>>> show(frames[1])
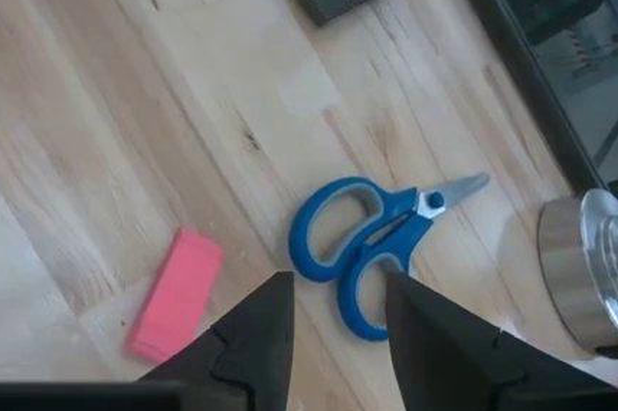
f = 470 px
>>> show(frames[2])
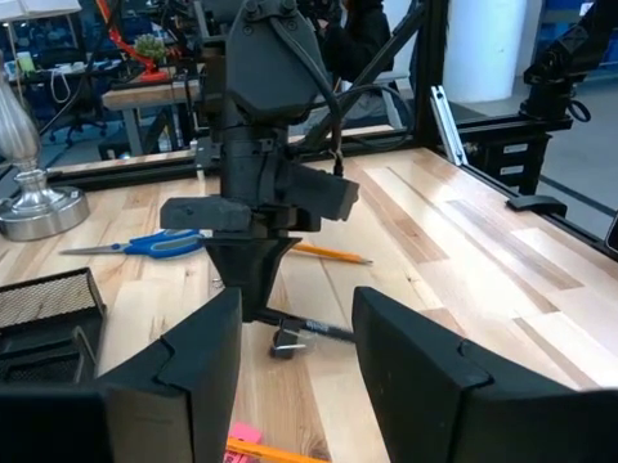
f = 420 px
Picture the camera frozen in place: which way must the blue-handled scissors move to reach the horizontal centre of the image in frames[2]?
Right
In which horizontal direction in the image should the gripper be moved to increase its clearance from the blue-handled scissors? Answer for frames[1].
Left
